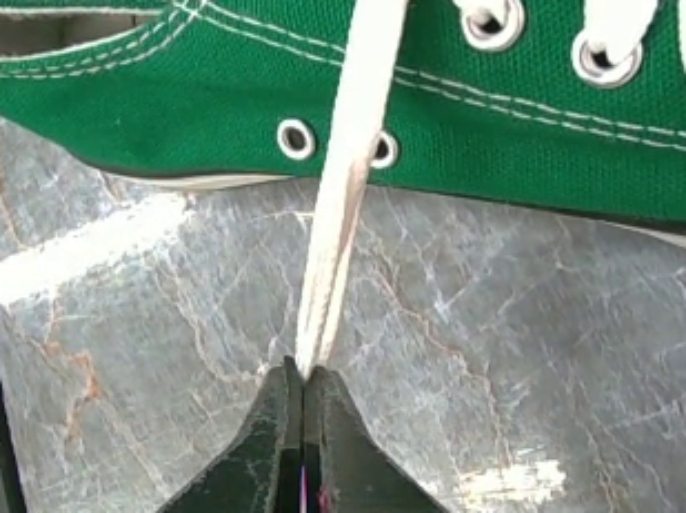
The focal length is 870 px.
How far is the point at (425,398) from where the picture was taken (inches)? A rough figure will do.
8 in
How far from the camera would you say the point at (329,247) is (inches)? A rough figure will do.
5 in
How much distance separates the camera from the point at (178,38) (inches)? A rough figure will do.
6 in
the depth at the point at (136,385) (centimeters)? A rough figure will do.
24 cm
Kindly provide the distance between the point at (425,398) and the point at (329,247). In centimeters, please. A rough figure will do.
7 cm
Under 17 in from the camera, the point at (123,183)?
yes
